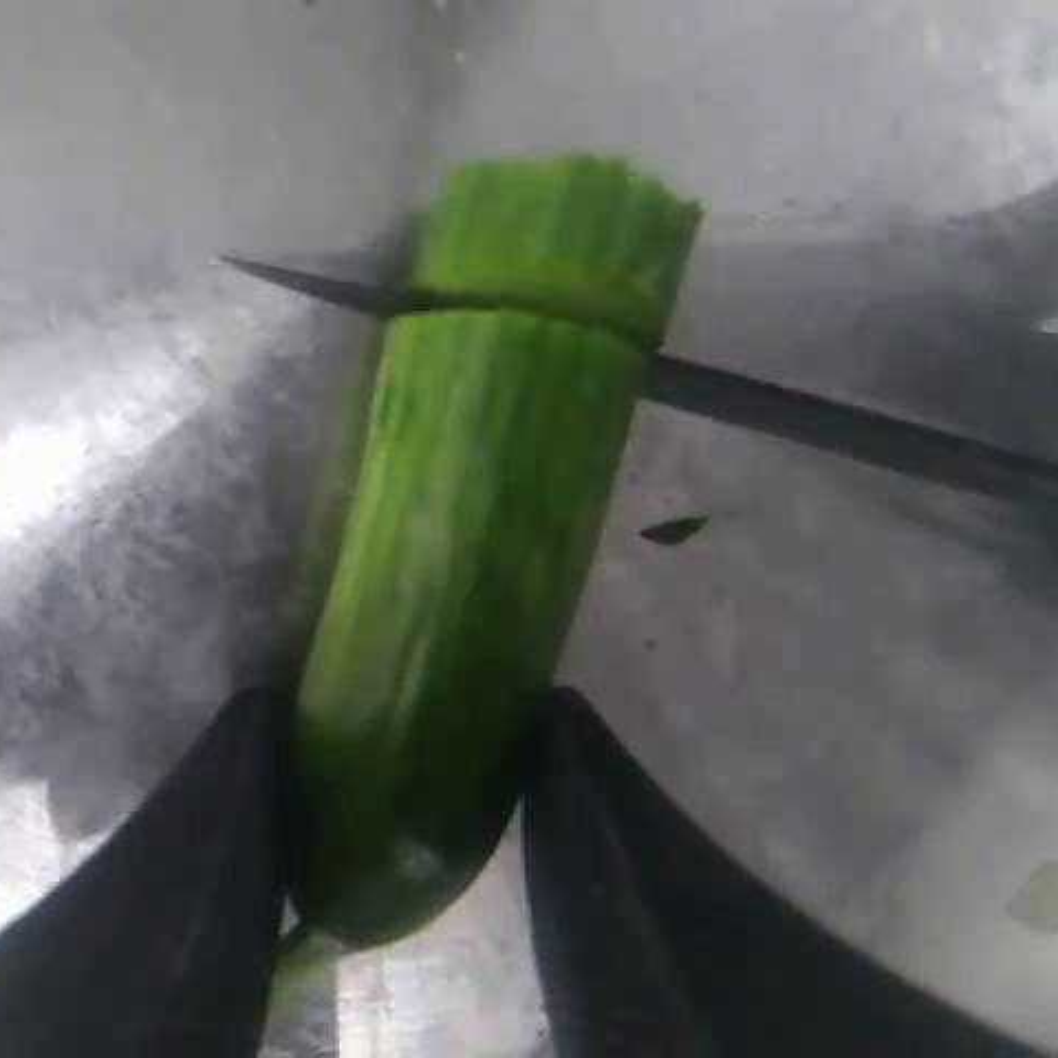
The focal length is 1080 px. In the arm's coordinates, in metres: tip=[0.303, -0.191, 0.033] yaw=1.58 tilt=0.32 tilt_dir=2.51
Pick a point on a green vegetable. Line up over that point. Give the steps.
Green vegetable: pixel (461, 598)
Going straight down, the gripper lands at: (405, 769)
Offset right in the image ≈ 0.001 m
Offset up in the image ≈ 0.023 m
Image right, in the arm's axes = (cos(yaw), sin(yaw)) = (cos(1.58), sin(1.58)) = (-0.009, 1.000)
Image up, in the arm's axes = (-sin(yaw), cos(yaw)) = (-1.000, -0.009)
Move = offset right * image right + offset up * image up = 0.001 * (-0.009, 1.000) + 0.023 * (-1.000, -0.009) = (-0.023, 0.001) m
Goal = tip + move = (0.303, -0.191) + (-0.023, 0.001) = (0.280, -0.190) m
Length of the move = sqrt((-0.023)^2 + 0.001^2) = 0.023 m
Lined up before the move (within 0.02 m)? 0.023 >= 0.02, so no
